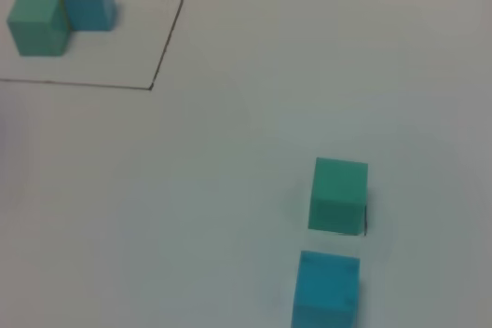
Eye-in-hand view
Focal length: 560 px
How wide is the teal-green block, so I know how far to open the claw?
Probably around 3.9 centimeters.
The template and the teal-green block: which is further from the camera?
The template sits farther back.
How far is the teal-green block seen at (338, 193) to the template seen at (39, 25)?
Somewhere around 31.3 centimeters.
